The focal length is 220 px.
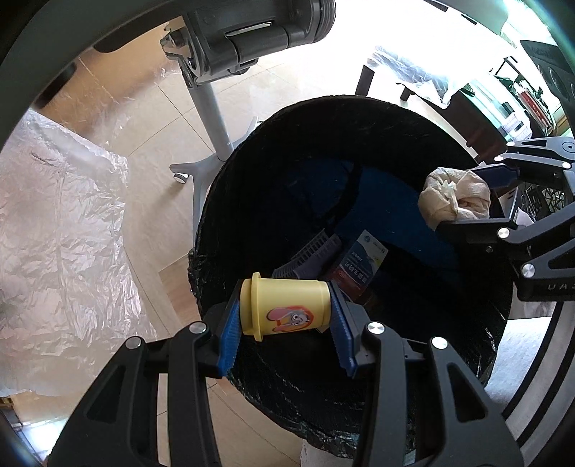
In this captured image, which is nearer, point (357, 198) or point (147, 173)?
point (357, 198)

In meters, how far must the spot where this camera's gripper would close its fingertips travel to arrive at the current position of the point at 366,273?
0.158

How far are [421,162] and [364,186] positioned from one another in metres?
0.072

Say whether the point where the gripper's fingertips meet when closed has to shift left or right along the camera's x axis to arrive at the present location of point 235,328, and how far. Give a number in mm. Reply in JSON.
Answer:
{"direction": "left", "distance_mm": 21}

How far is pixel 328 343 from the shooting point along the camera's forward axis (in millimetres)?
228

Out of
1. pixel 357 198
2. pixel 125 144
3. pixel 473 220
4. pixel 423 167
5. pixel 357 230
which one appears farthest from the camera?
pixel 125 144

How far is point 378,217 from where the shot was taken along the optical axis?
247mm

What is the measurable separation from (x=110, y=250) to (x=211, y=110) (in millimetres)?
397

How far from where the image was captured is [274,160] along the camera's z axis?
0.152 metres

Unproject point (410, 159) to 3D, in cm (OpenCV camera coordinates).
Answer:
(11.2, -6.7, 16.5)

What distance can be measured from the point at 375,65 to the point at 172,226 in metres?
0.870

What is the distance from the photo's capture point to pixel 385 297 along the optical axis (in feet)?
0.796

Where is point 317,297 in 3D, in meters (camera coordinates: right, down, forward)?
(0.015, 0.029, 0.099)

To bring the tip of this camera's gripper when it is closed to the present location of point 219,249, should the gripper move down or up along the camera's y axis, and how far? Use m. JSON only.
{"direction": "up", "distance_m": 0.027}

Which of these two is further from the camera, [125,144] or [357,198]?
[125,144]

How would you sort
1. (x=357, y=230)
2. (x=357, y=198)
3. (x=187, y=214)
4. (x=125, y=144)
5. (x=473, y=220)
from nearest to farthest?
(x=473, y=220) < (x=357, y=198) < (x=357, y=230) < (x=187, y=214) < (x=125, y=144)

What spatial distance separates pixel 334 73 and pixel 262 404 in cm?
154.5

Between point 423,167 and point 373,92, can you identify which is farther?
point 373,92

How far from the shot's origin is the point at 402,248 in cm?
24.2

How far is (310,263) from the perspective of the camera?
0.281 meters

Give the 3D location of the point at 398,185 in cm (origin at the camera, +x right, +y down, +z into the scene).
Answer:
(11.6, -5.1, 20.1)

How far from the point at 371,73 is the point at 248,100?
689 mm

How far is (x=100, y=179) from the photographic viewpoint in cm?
30.6

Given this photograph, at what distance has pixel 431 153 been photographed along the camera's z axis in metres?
0.147

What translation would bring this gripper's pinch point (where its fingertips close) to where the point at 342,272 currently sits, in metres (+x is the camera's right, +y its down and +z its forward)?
(0.069, 0.009, 0.124)

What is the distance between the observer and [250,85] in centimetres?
104.9

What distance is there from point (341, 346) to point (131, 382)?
0.079 meters
